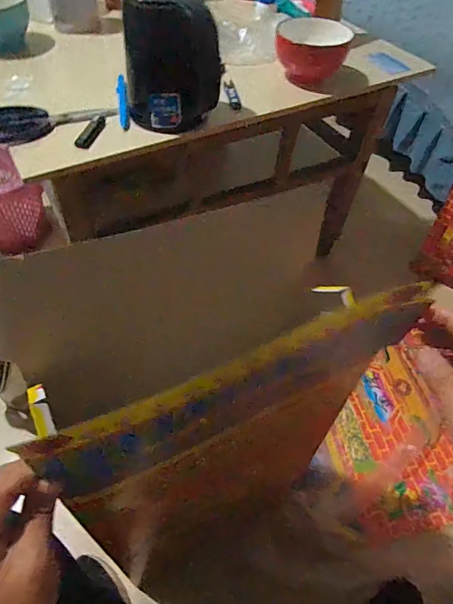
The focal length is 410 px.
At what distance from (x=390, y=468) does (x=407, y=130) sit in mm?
1057

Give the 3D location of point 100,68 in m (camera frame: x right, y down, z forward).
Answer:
(-0.274, -0.508, 0.877)

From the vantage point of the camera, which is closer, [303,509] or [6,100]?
[6,100]

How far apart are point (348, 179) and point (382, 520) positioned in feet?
2.490

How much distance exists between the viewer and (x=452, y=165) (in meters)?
1.223

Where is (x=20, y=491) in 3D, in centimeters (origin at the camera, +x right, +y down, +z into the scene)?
(-13.7, 12.6, 26.9)

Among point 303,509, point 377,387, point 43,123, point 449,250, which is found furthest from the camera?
point 449,250

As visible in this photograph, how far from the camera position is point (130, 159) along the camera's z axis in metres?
0.628

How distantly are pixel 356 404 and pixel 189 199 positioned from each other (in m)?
0.588

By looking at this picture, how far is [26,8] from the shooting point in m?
0.804

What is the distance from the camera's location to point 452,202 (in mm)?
1036

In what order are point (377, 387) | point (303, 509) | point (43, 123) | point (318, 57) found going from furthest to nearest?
point (377, 387), point (303, 509), point (318, 57), point (43, 123)

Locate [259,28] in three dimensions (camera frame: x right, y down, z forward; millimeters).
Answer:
(63, -526, 785)

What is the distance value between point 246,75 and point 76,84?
0.360 meters

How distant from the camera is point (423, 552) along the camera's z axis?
79.1 centimetres

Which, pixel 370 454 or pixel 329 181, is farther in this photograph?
pixel 329 181

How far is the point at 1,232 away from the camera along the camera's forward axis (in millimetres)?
1099

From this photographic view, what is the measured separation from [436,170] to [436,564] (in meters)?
1.048

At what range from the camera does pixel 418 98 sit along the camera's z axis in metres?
1.289

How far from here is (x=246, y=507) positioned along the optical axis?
82.5 centimetres

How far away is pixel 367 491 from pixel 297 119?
0.762m

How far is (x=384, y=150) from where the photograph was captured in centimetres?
153.3

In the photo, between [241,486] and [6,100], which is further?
[241,486]
